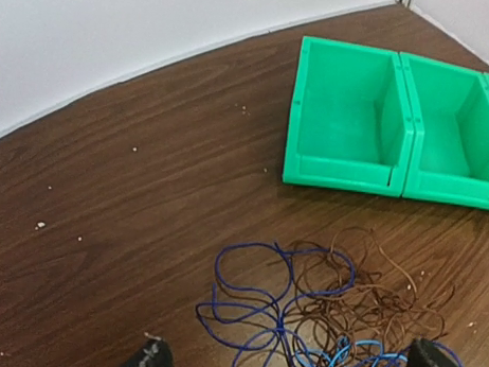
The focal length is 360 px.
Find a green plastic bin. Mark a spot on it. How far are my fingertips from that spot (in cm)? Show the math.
Where the fingertips would meet: at (288, 359), depth ≈ 9.3 cm
Green plastic bin: at (350, 127), depth ≈ 42.9 cm
Forward = object depth − fingertip depth = 42.9 − 9.3 = 33.6 cm
Right of the fingertips ≈ 8.0 cm
Down from the fingertips ≈ -11.1 cm
Total distance = √(forward² + right² + down²) = √(33.6² + 8.0² + (-11.1)²) = 36.3 cm
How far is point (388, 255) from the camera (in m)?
0.33
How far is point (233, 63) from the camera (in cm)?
49.5
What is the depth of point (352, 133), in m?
0.42
